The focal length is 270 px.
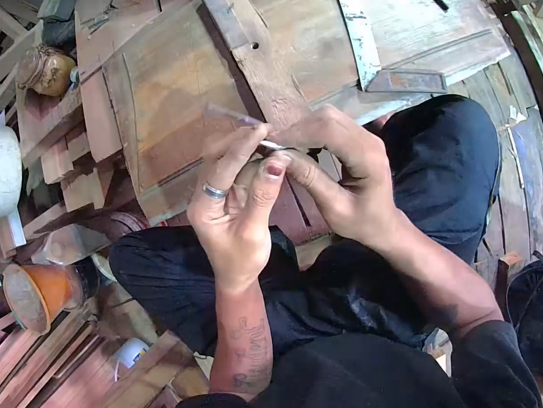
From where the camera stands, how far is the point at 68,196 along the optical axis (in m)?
0.58

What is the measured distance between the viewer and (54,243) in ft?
1.95

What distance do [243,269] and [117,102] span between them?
0.31 m

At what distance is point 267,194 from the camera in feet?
0.68

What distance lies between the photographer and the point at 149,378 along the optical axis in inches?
16.57

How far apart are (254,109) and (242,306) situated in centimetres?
20.8

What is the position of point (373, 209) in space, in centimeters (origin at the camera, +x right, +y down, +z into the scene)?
(8.4, 0.4, 21.1)

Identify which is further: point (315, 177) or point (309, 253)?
point (309, 253)

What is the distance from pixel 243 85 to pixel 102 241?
27.33 inches

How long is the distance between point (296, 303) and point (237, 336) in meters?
0.13

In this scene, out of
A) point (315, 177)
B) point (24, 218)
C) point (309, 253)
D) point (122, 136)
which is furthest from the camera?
point (24, 218)

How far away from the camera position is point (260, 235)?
8.55 inches

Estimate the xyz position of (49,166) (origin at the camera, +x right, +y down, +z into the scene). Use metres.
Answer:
(-0.552, -0.098, 0.514)

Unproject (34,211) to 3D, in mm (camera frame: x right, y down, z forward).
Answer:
(-1253, 41, 1044)

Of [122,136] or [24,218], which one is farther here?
[24,218]

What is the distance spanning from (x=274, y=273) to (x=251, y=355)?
6.30 inches

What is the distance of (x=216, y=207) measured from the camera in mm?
215

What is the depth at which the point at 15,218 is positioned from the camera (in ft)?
2.19

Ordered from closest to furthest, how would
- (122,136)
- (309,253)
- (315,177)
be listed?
1. (315,177)
2. (122,136)
3. (309,253)

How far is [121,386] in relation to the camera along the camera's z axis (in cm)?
37.5

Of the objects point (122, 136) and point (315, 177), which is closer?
point (315, 177)

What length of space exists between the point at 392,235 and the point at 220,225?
155 mm

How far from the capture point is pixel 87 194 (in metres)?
0.57
